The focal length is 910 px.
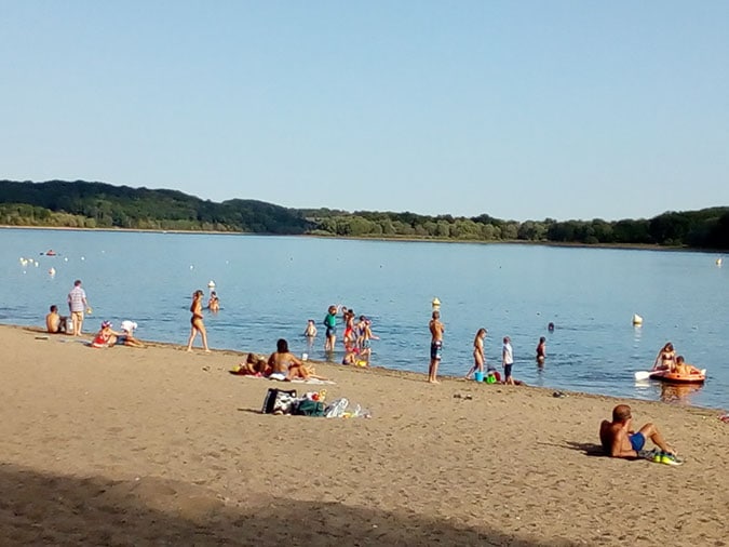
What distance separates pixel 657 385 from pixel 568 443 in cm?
1242

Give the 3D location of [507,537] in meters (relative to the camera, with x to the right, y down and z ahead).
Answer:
(1.23, 2.27, 7.86)

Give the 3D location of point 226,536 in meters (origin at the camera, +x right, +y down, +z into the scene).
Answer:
(-1.10, 2.08, 7.25)

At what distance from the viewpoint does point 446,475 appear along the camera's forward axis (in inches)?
404

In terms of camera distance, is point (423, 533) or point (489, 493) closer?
point (423, 533)

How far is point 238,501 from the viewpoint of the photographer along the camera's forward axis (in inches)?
331

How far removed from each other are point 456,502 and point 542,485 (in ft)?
4.78

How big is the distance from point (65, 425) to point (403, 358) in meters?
17.5

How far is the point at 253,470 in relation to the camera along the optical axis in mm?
9820

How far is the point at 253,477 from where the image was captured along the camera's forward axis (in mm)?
9500

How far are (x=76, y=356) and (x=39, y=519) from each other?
1337cm

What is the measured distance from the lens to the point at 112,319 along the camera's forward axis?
3819 cm

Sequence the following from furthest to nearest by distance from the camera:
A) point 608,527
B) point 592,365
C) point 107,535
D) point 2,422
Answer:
point 592,365, point 2,422, point 608,527, point 107,535

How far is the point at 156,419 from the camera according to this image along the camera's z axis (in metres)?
12.7

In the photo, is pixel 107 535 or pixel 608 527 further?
pixel 608 527

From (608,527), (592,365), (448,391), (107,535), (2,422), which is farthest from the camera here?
(592,365)

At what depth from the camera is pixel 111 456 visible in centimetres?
1002

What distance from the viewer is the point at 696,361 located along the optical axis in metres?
32.0

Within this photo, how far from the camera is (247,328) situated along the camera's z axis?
36.6 metres

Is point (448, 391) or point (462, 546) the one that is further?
point (448, 391)

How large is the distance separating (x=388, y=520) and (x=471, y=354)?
2267cm

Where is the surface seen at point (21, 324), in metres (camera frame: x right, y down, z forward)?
(-12.65, 1.89, 33.69)

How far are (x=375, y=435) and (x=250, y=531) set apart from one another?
525cm
